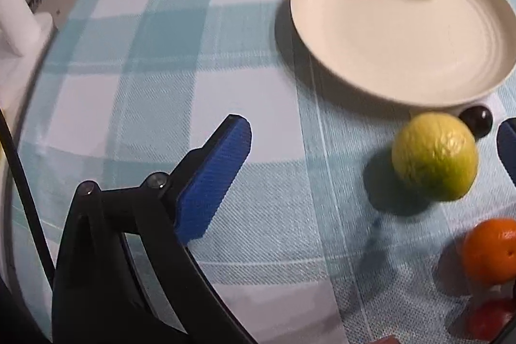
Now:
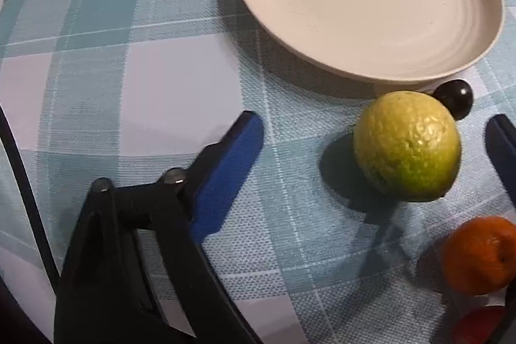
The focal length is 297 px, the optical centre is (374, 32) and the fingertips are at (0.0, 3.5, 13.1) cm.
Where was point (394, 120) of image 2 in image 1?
[423, 134]
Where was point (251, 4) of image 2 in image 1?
[305, 40]
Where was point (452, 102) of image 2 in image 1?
[474, 123]
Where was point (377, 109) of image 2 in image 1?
[410, 127]
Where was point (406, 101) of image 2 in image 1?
[433, 120]
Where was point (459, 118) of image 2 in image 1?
[480, 137]
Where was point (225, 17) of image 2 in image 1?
[282, 52]
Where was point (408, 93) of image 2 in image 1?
[436, 114]
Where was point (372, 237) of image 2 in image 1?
[403, 233]
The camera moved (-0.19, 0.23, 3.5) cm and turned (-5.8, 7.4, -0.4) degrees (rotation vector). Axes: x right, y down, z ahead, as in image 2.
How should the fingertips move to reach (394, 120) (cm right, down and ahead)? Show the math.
Match in image 1: (423, 134)
Lens distortion: too large to triangulate
Depth by eye ≈ 11.0 cm
Right of the camera ≈ 0.8 cm
Down from the camera ≈ 3.4 cm
From the fingertips = (right, down, depth) - fingertips = (0.8, 3.4, 11.0) - (0.0, 3.5, 13.1) = (0.8, -0.1, -2.1) cm
Between the fingers? yes
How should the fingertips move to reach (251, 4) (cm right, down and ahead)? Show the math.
Match in image 1: (305, 40)
Lens distortion: too large to triangulate
Depth by eye ≈ 14.9 cm
Right of the camera ≈ -6.6 cm
Down from the camera ≈ -1.5 cm
From the fingertips = (right, down, depth) - fingertips = (-6.6, -1.5, 14.9) - (0.0, 3.5, 13.1) = (-6.6, -5.0, 1.8) cm
Between the fingers? no
